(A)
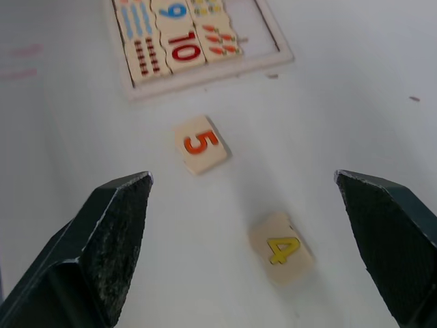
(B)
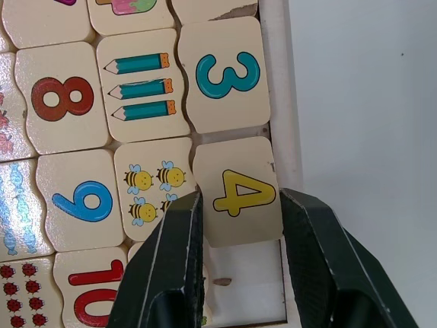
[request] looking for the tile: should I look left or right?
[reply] left
